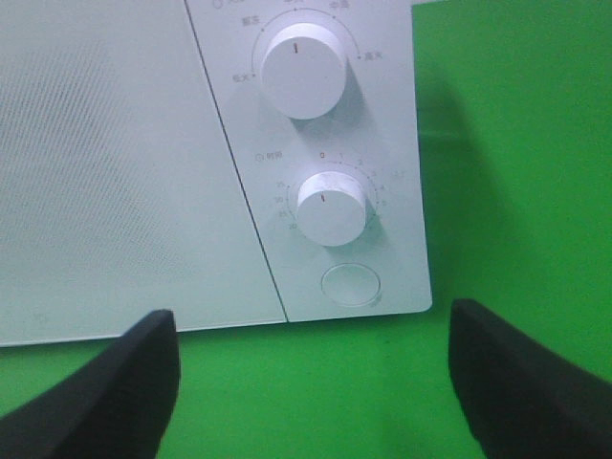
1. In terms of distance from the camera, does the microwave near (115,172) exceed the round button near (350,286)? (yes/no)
No.
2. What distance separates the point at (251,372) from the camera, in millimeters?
302 mm.
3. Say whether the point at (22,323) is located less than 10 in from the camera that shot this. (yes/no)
No.
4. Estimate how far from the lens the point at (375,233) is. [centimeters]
26.5 cm.
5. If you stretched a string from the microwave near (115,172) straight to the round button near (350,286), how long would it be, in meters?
0.147 m.
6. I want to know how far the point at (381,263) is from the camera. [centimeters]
27.7 cm.
